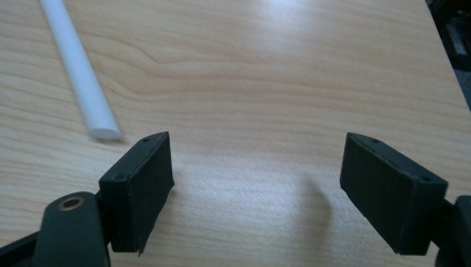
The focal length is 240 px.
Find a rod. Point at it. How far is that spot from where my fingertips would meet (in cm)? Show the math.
Where the fingertips would meet: pixel (253, 151), depth ≈ 11.2 cm
Rod: pixel (83, 78), depth ≈ 12.5 cm
Ahead = object depth − fingertip depth = 12.5 − 11.2 = 1.3 cm
Right of the fingertips ≈ -8.8 cm
Down from the fingertips ≈ -3.7 cm
Straight-line distance = √(ahead² + right² + down²) = √(1.3² + (-8.8)² + (-3.7)²) = 9.6 cm
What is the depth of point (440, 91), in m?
0.156
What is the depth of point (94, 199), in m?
0.061
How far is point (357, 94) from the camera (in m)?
0.147
